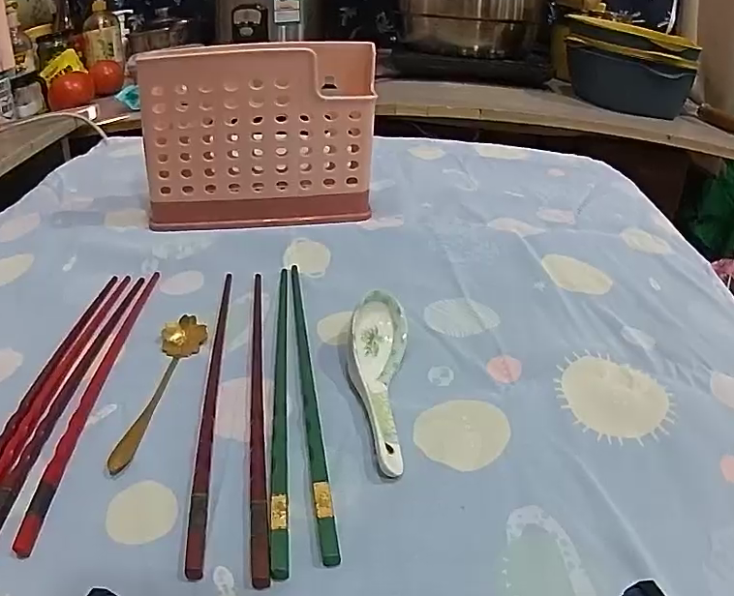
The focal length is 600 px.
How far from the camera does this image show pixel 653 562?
0.700 ft

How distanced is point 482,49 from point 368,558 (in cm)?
95.0

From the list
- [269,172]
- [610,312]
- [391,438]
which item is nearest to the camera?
[391,438]

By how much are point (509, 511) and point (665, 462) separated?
91 mm

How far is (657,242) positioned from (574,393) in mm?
262

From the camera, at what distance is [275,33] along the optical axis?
1.042 metres

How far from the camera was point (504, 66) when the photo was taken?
0.967 metres

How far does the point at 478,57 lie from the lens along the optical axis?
3.215 feet

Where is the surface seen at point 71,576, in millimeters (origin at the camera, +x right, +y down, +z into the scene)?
(-123, 107, 204)

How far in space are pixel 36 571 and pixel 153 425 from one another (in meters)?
0.097

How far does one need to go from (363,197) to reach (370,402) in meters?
0.254

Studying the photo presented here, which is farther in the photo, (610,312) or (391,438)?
(610,312)

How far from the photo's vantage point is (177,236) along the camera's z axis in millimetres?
463

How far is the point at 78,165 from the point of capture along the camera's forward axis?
2.181 feet

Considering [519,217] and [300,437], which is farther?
[519,217]

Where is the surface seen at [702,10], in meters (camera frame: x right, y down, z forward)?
(0.706, -0.673, 1.058)

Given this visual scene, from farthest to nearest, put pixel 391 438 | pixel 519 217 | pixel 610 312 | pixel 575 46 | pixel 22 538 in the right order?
pixel 575 46 > pixel 519 217 > pixel 610 312 > pixel 391 438 > pixel 22 538

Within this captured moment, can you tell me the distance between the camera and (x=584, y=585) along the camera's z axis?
20.5cm

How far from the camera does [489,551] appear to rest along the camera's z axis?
221mm

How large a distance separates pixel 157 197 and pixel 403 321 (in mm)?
249

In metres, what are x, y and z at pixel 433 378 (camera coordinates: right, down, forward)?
(0.035, 0.043, 0.316)

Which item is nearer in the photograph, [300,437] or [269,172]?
[300,437]

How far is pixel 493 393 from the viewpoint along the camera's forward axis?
30.6 centimetres
